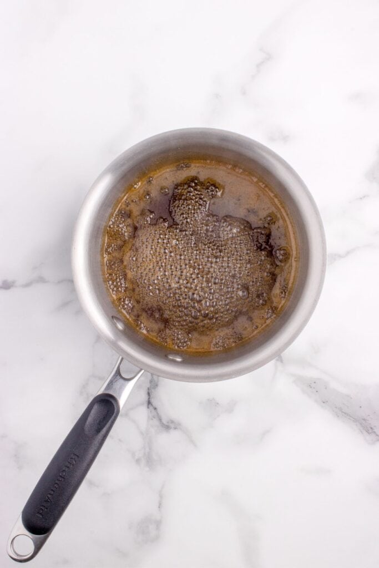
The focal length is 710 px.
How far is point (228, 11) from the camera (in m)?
0.586
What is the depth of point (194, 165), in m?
0.537
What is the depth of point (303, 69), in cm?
58.8
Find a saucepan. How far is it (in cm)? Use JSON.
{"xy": [147, 350], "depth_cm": 51.5}
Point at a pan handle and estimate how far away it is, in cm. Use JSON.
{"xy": [70, 465], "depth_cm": 50.6}
